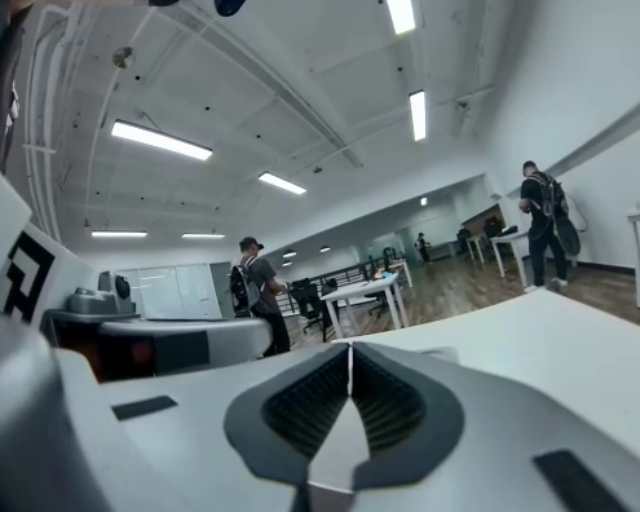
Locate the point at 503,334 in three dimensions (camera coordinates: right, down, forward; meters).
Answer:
(0.427, 0.198, 0.328)

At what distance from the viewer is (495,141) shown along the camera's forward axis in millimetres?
2289

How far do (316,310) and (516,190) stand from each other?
4189mm

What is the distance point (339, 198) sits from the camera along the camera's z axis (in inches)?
181.10

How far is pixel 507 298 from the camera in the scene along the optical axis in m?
1.806

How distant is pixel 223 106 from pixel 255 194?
2.727m

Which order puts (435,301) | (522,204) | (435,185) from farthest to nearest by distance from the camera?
1. (435,185)
2. (435,301)
3. (522,204)

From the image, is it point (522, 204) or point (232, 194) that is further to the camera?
point (232, 194)

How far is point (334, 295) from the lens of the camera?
2.290 metres

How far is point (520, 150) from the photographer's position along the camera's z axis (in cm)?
176.6

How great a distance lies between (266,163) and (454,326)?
4.169 m

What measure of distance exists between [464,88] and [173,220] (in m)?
7.080

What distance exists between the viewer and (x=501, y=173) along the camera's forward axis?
2.574 metres

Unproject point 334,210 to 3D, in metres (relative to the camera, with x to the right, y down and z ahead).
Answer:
(0.333, -1.122, 4.681)

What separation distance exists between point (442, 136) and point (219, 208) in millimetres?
5890

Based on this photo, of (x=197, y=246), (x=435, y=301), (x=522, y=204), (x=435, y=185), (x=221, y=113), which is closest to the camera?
(x=522, y=204)

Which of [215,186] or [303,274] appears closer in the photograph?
[215,186]

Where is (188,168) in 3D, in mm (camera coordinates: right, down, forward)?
(-2550, -1593, 3243)

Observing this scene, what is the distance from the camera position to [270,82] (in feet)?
6.207

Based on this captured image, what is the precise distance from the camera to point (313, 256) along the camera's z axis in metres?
5.401

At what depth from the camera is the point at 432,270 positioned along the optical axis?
184.09 inches

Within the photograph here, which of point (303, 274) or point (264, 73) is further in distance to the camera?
point (303, 274)

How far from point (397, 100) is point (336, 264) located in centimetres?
394.6
